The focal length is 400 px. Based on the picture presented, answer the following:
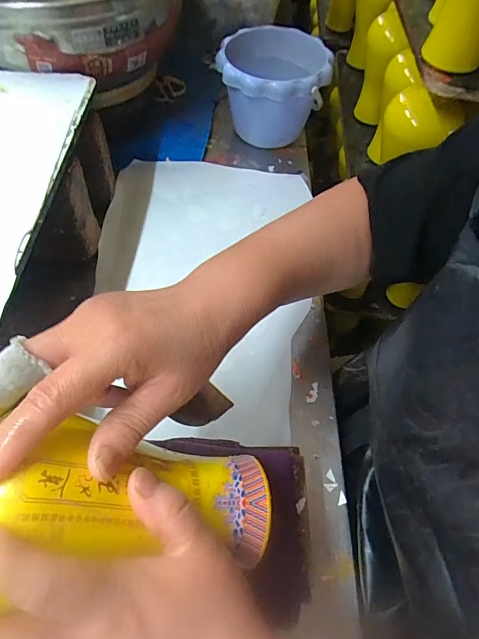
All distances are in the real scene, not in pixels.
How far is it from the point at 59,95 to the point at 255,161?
10.90 inches

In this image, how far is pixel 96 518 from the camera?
0.192 metres

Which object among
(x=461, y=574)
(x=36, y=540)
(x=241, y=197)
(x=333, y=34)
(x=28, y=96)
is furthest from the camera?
(x=333, y=34)

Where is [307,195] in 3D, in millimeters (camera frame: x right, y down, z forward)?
(95, -173, 552)

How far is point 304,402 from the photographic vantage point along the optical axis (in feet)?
1.307

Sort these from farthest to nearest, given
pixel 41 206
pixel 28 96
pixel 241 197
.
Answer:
1. pixel 241 197
2. pixel 28 96
3. pixel 41 206

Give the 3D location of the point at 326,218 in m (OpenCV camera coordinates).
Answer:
(0.069, -0.081, 0.316)

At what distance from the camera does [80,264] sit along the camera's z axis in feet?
1.484

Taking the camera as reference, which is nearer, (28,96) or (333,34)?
(28,96)

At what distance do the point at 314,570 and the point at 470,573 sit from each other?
0.137 metres

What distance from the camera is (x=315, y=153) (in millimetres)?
1087

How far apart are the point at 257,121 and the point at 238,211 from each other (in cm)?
14.4

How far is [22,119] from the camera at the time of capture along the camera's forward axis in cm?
39.7

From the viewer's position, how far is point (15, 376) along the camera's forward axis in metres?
0.194

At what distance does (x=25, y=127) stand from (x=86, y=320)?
294 millimetres

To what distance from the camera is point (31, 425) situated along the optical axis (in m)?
0.178

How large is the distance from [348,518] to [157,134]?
0.562 m

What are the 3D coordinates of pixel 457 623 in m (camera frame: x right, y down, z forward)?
(0.124, 0.173, 0.226)

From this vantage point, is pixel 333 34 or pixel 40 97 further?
pixel 333 34

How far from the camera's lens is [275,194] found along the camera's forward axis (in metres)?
0.558

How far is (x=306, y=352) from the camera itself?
0.428 m

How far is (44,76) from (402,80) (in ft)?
1.688

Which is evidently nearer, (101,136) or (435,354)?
(435,354)
